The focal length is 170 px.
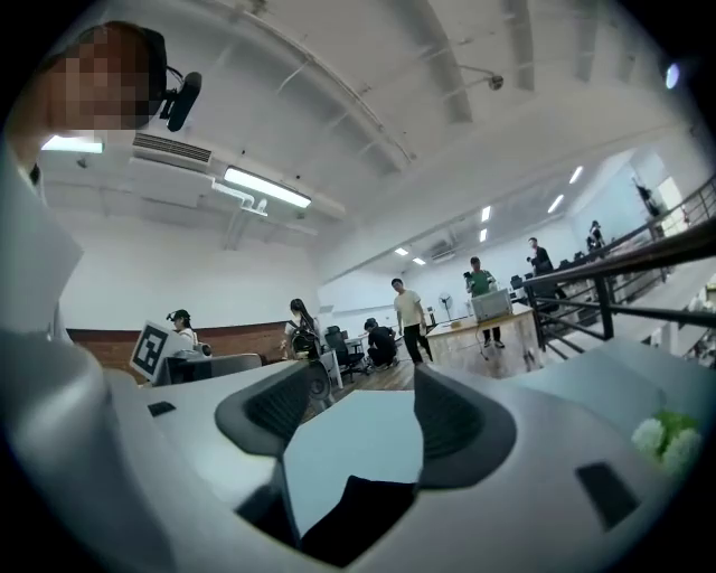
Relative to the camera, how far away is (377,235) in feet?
9.367

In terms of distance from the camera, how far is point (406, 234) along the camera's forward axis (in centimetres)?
252.5

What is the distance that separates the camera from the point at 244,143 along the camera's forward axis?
1.507m

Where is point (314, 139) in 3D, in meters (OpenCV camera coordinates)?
(-0.589, -1.908, 1.797)

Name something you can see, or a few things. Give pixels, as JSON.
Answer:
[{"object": "bag", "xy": [356, 514]}]

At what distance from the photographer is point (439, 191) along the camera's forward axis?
220.8 centimetres

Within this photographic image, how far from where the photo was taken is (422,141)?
2.120 m

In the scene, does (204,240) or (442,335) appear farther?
(204,240)

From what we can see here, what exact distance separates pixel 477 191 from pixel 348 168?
1.961m

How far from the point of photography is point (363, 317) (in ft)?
16.174

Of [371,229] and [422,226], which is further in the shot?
[371,229]

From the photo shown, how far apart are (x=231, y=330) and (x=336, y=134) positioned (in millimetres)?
3337

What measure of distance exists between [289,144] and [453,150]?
241.3cm

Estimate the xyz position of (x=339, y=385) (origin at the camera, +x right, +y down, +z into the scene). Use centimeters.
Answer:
(-36.5, 186.2, 280.5)

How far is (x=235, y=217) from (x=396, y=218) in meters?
2.390

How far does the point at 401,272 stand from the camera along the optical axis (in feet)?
18.310

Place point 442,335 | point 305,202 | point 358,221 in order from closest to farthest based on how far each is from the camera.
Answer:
point 442,335, point 305,202, point 358,221

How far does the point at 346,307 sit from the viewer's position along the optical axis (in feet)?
14.715
